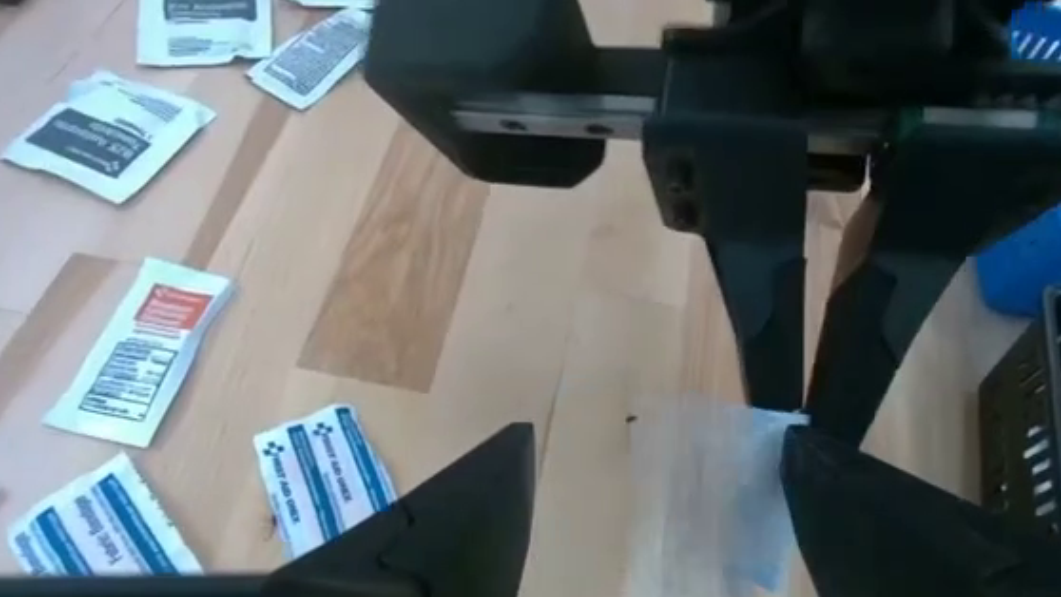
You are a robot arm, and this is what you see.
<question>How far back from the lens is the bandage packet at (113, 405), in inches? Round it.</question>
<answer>8 in</answer>
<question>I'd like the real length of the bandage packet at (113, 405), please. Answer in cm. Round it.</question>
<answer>6 cm</answer>
